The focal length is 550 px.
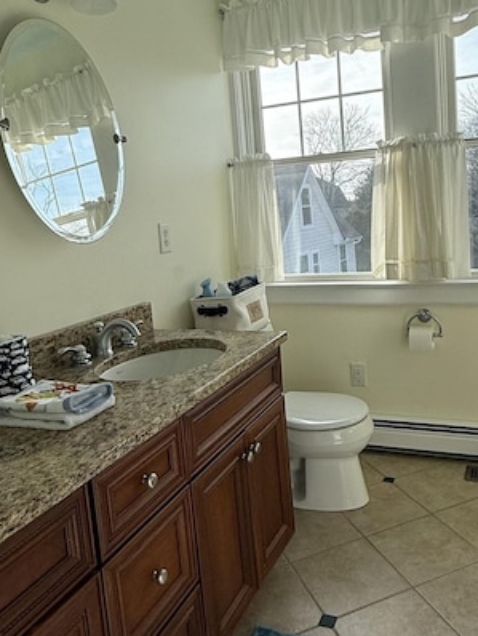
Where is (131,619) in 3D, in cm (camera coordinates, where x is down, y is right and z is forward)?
(62, -22, 123)

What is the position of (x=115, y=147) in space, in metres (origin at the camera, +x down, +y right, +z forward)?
(-0.63, -0.43, 1.96)

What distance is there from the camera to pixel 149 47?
215 cm

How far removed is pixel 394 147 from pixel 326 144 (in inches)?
14.4

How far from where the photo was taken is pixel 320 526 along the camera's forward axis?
2.21 m

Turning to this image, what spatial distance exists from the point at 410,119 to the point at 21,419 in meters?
2.06

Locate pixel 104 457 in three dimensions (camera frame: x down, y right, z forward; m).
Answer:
(0.25, -0.24, 1.08)

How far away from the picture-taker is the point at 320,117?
2612mm

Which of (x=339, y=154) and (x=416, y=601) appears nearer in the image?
(x=416, y=601)

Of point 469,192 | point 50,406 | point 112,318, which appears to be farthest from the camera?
point 469,192

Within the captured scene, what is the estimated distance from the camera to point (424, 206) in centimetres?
237

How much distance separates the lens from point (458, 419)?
8.49ft

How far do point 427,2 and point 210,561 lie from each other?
230 cm

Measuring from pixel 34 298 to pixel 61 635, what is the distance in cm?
95

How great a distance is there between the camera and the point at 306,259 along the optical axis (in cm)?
280

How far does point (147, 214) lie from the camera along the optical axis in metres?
2.19

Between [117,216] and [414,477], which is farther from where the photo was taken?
[414,477]

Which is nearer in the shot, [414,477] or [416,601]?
[416,601]

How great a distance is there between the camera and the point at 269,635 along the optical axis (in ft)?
5.56

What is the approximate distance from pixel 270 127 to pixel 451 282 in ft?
3.92

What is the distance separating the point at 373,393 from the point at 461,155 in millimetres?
1224

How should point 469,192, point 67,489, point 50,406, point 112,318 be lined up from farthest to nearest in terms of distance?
point 469,192 > point 112,318 > point 50,406 > point 67,489

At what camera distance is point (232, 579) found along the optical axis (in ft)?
5.47
